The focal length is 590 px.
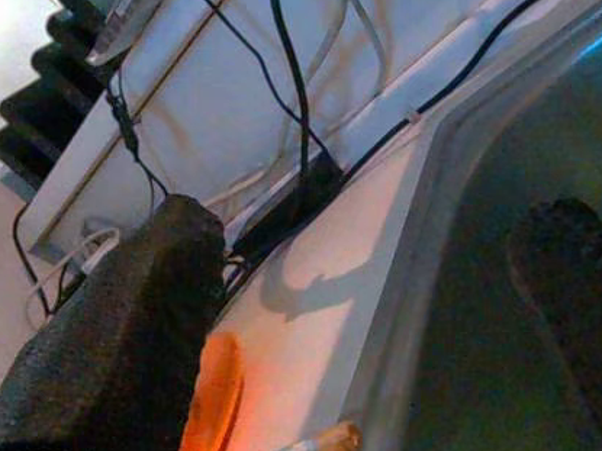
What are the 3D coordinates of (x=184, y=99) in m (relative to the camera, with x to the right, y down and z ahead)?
(-0.117, -0.129, 0.585)

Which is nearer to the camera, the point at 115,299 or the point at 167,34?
the point at 115,299

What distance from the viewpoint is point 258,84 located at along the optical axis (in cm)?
53.9

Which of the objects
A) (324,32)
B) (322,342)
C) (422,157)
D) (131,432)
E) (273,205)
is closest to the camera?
(131,432)

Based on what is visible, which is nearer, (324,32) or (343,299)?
(343,299)

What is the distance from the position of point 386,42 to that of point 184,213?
1.394 ft

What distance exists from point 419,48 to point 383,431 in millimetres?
336

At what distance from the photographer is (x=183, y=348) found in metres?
0.079

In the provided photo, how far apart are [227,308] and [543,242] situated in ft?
1.656

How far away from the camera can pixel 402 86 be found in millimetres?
493

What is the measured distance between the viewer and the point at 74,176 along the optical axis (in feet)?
2.350

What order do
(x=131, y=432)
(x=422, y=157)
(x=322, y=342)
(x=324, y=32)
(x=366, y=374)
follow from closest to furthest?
(x=131, y=432), (x=366, y=374), (x=322, y=342), (x=422, y=157), (x=324, y=32)

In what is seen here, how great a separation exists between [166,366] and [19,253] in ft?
2.874

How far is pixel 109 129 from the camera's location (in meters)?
0.634

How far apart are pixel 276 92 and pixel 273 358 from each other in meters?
0.248

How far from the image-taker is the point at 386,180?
44.9 cm

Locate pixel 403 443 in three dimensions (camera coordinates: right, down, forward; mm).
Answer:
(41, 86, 234)

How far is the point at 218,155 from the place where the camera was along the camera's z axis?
623 mm

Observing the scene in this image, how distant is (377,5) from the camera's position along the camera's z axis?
1.490ft

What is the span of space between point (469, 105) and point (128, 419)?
0.385 m

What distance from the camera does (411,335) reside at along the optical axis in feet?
0.899

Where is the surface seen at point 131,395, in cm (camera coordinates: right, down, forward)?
(-1.8, 1.8, 6.6)

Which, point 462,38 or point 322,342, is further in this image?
point 462,38
